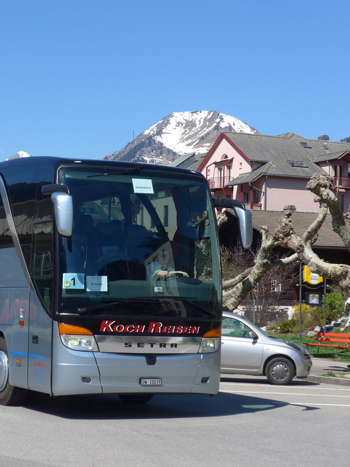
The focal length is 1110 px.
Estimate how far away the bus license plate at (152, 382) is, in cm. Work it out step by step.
Opposite edges: (139, 382), (162, 382)
Real span ≈ 30.1 cm
Span in pixels = 162 - 139 = 23 px
Distance = focal length × real span / span in pixels = 1110 × 30.1 / 23 = 1452.7 cm
